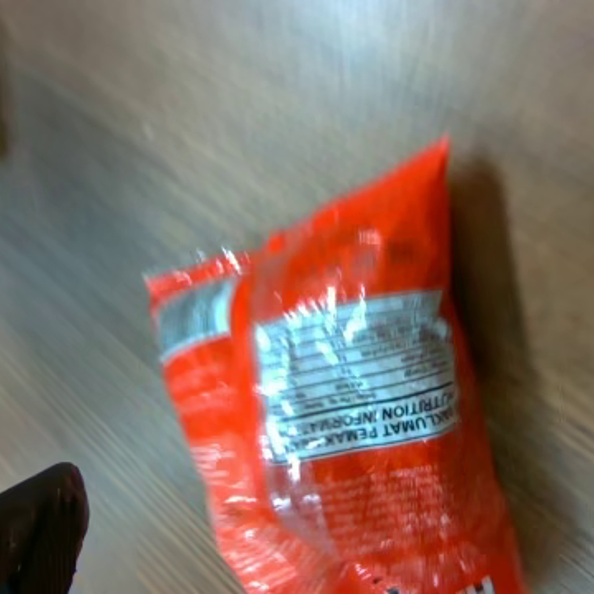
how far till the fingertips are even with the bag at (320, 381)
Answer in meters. ~0.021 meters
